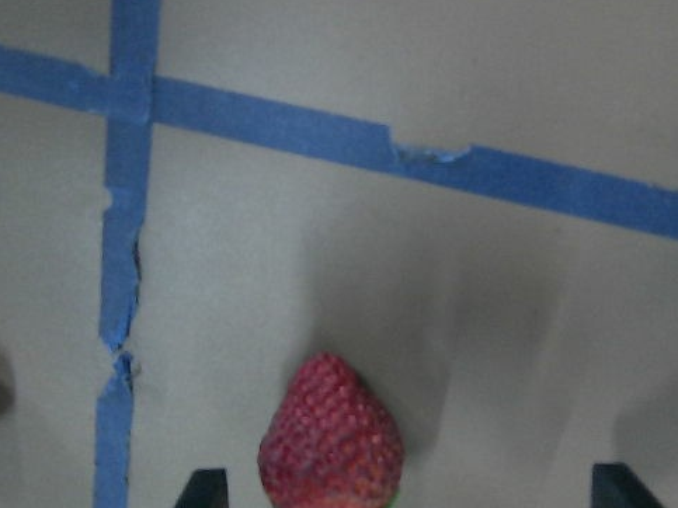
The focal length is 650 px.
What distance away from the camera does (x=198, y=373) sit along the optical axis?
0.526 ft

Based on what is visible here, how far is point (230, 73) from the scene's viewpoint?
131 mm

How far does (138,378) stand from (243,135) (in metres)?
0.069

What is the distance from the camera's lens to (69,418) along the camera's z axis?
0.172 meters

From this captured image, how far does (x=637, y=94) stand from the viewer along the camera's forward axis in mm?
119

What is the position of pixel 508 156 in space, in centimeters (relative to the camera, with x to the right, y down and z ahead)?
(3.3, -1.9, 12.7)

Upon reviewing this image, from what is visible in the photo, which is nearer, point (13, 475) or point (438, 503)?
point (438, 503)

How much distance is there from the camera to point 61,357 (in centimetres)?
16.5

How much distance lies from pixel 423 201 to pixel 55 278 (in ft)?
0.291

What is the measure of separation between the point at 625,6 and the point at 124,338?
5.10 inches

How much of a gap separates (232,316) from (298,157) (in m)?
0.042

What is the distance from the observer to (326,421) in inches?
5.33

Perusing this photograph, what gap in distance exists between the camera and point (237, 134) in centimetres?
13.5

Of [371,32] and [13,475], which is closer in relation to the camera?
[371,32]

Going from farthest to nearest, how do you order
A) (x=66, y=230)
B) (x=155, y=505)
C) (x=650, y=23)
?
(x=155, y=505)
(x=66, y=230)
(x=650, y=23)

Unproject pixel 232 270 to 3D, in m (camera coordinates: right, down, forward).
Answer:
(-0.024, 0.004, 0.148)

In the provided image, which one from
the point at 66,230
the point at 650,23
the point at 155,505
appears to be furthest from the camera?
the point at 155,505

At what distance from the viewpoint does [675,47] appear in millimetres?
115

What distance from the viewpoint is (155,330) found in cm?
15.7

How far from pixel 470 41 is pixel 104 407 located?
0.125 m

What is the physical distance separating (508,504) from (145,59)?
13.2 cm

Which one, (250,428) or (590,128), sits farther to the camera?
(250,428)

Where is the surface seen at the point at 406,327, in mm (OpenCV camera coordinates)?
(15, 17, 146)
